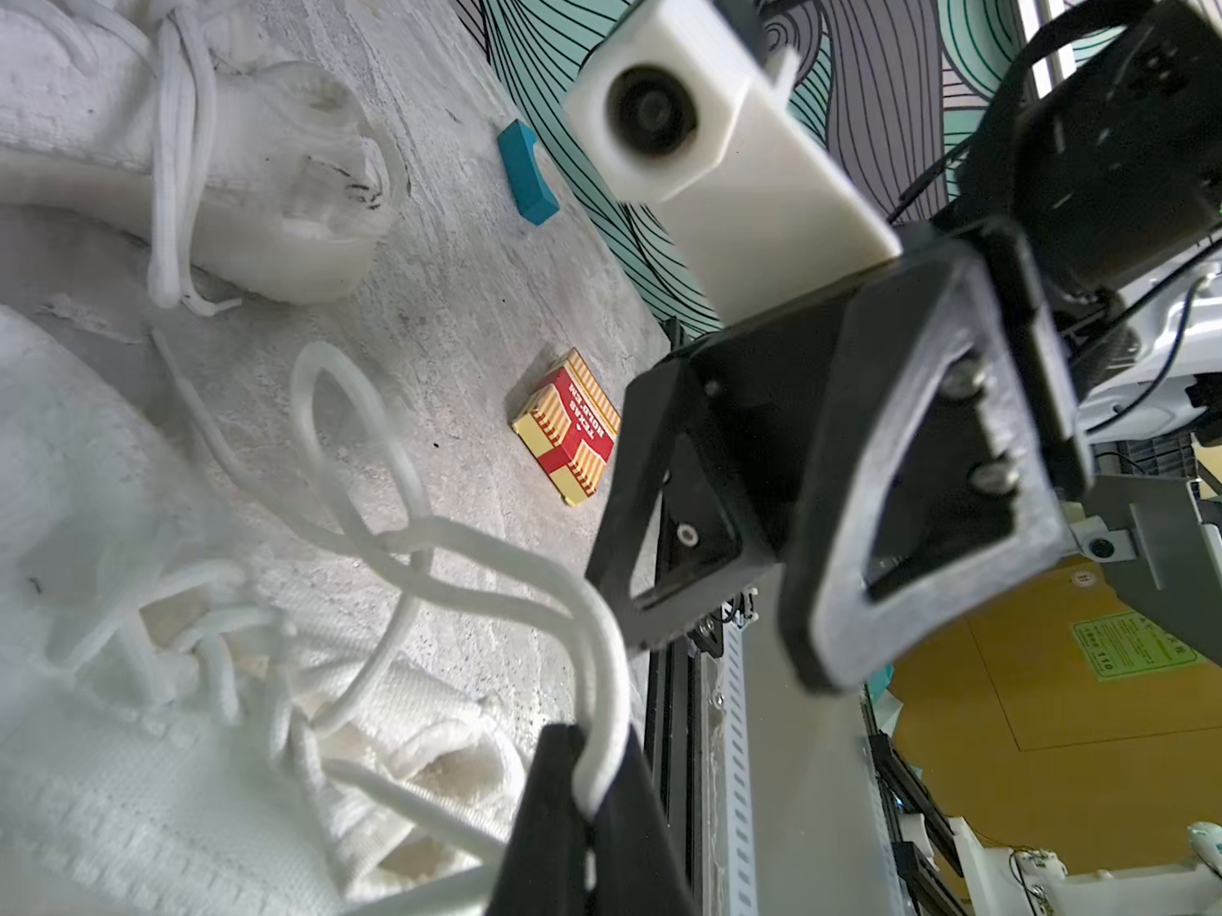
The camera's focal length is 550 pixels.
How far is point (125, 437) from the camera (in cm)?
13.6
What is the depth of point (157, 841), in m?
0.117
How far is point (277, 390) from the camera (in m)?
0.219
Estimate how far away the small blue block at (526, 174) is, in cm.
44.2
